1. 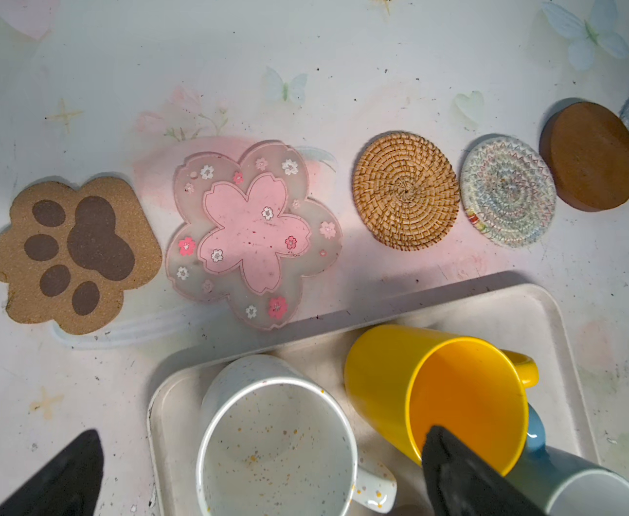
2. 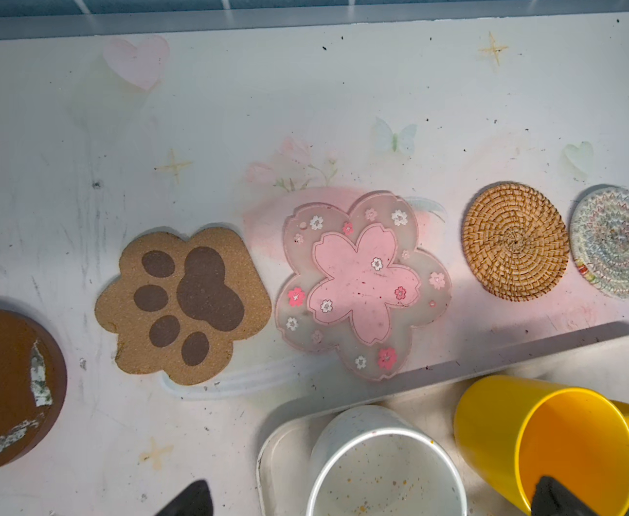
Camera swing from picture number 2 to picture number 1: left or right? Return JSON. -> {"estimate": "right"}
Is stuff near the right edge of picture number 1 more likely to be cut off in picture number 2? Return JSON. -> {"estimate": "yes"}
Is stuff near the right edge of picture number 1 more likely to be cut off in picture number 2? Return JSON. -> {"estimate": "yes"}
